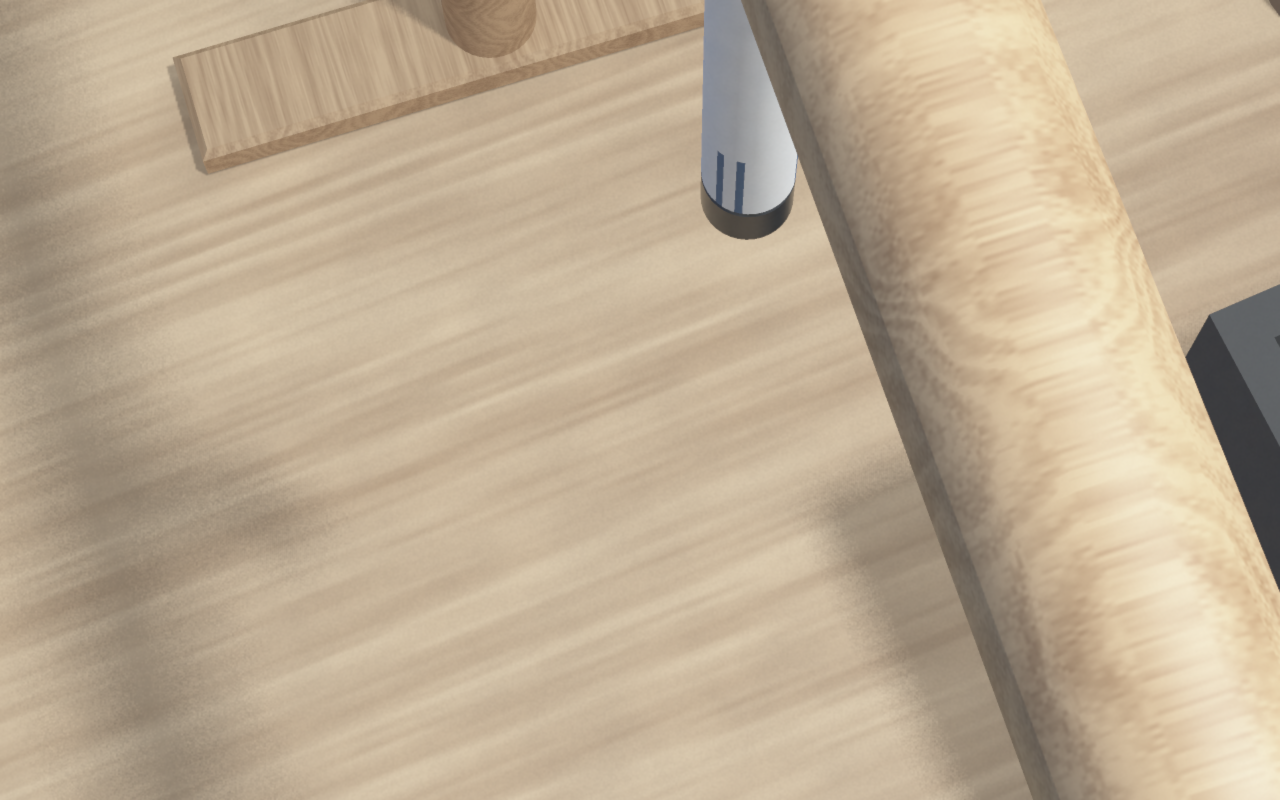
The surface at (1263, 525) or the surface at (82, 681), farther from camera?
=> The surface at (82, 681).
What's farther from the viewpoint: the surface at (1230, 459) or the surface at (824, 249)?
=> The surface at (824, 249).
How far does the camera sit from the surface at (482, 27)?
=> About 66.8 centimeters.
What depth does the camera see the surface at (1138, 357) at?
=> About 20.6 centimeters.
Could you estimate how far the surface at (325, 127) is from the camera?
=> About 68.4 centimeters.
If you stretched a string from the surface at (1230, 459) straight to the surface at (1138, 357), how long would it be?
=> About 26.4 centimeters.
